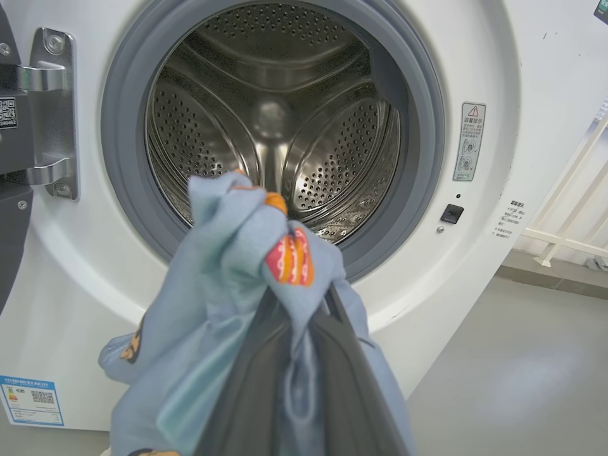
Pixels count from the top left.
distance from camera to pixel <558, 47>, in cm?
Roughly 25.1 centimetres.

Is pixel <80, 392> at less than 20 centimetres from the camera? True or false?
False.

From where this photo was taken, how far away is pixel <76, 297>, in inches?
Close to 12.8 inches.

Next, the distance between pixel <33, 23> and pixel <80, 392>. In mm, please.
It's about 430 millimetres.

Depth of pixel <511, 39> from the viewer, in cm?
It's about 24.8 centimetres away.

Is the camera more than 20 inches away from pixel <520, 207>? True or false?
False.

